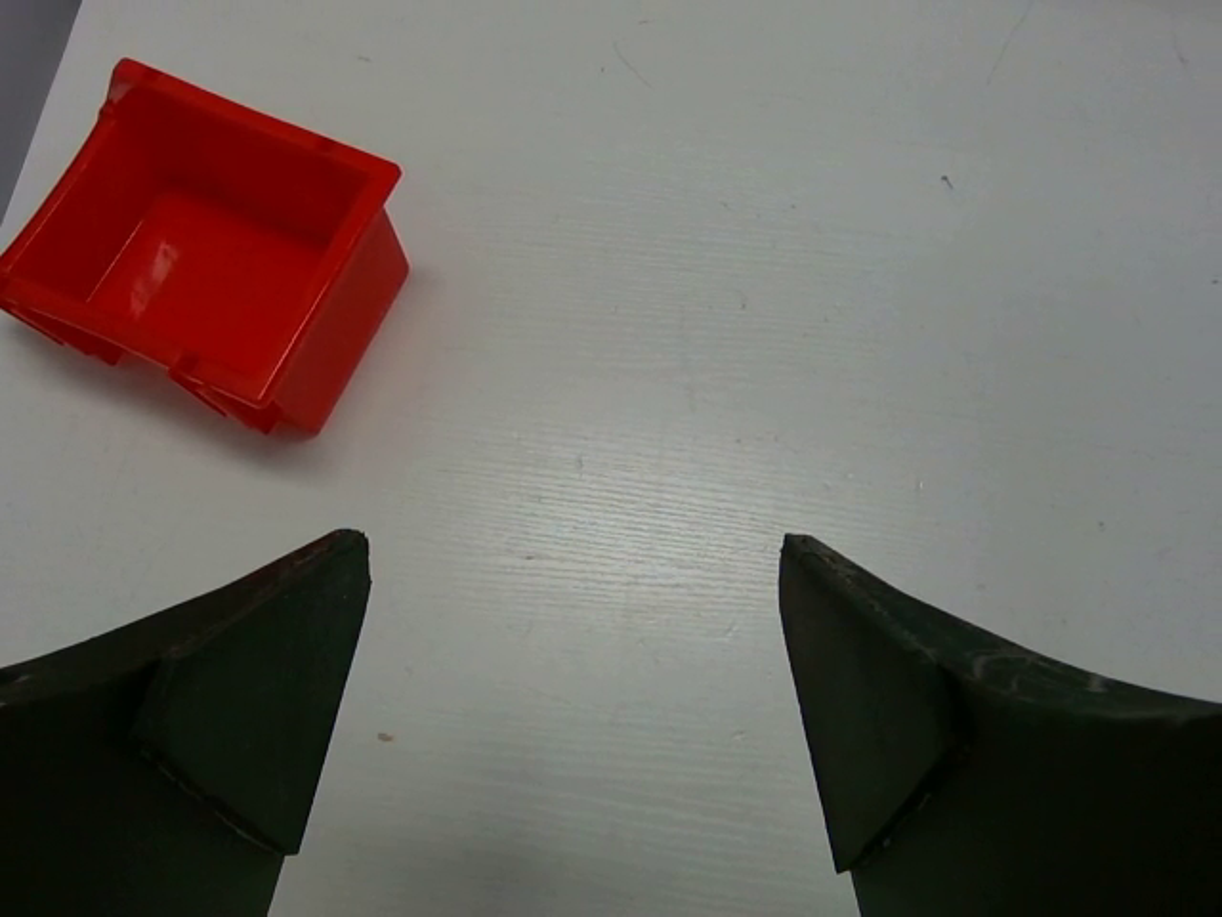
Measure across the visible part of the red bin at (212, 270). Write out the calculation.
Physical size ≈ 16.4 cm
Edge pixels: (60, 180), (382, 321)
Apparent size = sqrt((382 - 60)^2 + (321 - 180)^2) = 352 px
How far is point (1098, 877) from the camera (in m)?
0.058
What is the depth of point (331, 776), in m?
0.327
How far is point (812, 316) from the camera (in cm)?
38.9
